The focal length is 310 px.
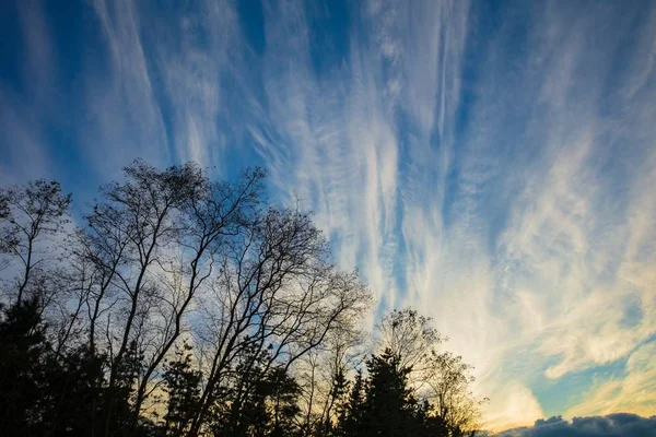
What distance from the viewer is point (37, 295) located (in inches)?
779

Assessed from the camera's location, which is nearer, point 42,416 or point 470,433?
point 42,416

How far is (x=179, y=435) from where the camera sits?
451 inches

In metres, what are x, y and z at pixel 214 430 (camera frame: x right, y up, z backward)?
(-8.02, -15.08, -22.00)

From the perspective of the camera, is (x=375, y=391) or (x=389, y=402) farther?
(x=375, y=391)

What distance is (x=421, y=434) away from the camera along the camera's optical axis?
30688 millimetres

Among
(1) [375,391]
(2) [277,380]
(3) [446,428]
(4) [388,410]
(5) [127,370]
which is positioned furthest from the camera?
(3) [446,428]

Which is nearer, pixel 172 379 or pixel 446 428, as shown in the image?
pixel 172 379

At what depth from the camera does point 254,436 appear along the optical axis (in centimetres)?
3005

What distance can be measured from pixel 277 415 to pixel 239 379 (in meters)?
19.4

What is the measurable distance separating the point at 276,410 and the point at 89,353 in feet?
59.5

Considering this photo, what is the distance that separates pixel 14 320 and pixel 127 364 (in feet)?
39.3

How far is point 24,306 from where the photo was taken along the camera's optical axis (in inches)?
832

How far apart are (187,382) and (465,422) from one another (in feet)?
110

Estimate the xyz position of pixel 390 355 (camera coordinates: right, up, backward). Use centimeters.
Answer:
(570, -1244, -2812)

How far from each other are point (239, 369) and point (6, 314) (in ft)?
63.4

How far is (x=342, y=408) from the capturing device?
1250 inches

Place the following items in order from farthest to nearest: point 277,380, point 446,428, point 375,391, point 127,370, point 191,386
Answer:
1. point 446,428
2. point 375,391
3. point 191,386
4. point 127,370
5. point 277,380

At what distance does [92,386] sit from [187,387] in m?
10.5

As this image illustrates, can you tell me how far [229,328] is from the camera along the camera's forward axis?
13.7 meters

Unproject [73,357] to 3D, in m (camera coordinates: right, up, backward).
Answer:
(-12.73, -6.98, -15.54)

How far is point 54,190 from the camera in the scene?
16.6 meters

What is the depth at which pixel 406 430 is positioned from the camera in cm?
2514
